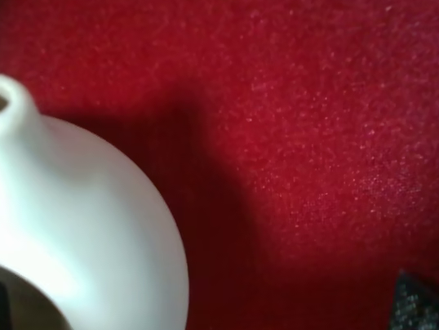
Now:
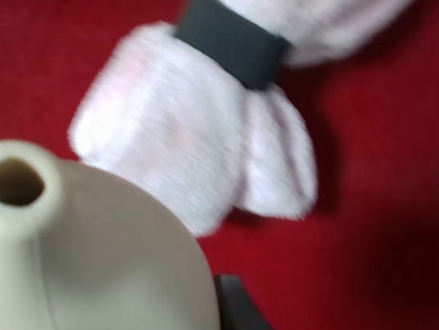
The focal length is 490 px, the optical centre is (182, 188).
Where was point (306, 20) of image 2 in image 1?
out of view
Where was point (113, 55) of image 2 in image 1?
out of view
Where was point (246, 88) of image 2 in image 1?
out of view
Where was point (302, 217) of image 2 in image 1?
out of view
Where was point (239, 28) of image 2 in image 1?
out of view
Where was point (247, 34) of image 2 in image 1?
out of view
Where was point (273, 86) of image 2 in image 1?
out of view
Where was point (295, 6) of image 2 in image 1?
out of view
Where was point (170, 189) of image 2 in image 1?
out of view
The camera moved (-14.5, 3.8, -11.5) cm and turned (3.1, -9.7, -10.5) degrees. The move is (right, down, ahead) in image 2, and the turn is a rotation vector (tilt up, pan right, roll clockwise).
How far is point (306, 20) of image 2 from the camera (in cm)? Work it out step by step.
Match in image 1: out of view, so can't triangulate
Depth by eye ≈ 20.3 cm
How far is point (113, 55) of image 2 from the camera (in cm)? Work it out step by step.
Match in image 1: out of view, so can't triangulate
Depth by eye ≈ 29.2 cm
